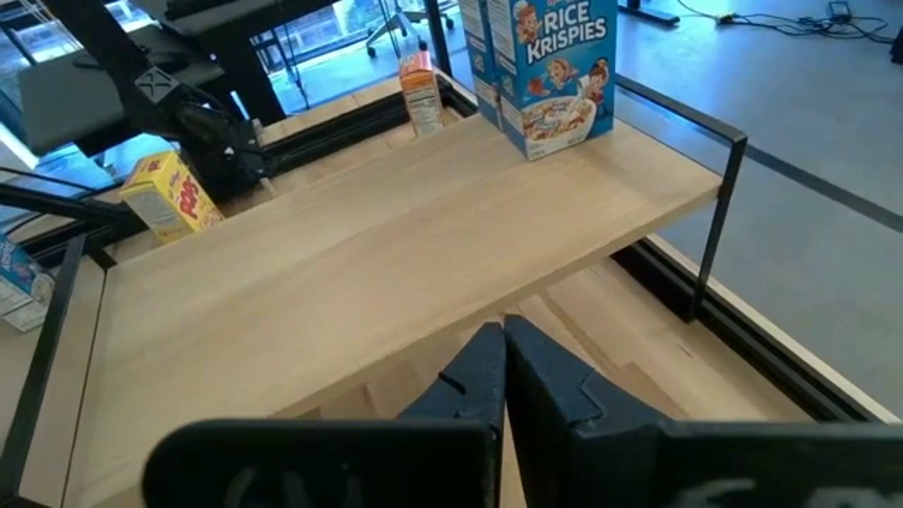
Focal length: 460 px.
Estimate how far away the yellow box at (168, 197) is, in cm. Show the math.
Physical size ≈ 7.8 cm
Edge pixels: (141, 218), (195, 179)
Apparent size = sqrt((195 - 141)^2 + (218 - 179)^2) = 67 px
Distance = focal length * physical size / apparent size = 460 * 7.8 / 67 = 53.6 cm
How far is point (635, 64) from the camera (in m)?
2.694
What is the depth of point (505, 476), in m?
0.328
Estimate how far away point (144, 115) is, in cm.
56.3
